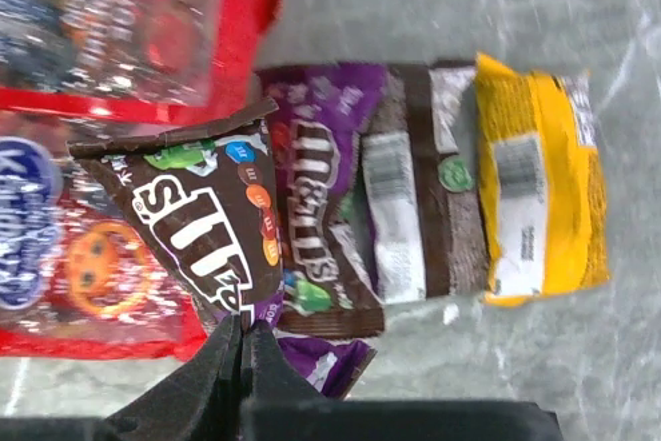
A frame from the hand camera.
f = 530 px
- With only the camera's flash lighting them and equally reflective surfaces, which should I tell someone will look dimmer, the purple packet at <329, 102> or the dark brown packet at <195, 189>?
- The purple packet
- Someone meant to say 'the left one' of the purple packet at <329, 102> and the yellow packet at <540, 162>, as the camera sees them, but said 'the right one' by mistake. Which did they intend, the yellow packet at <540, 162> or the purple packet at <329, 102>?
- The purple packet
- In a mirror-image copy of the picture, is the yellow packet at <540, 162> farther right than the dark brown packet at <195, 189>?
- No
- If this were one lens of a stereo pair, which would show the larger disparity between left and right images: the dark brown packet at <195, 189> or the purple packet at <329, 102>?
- The dark brown packet
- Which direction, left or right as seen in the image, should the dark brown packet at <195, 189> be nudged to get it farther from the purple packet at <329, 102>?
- Left
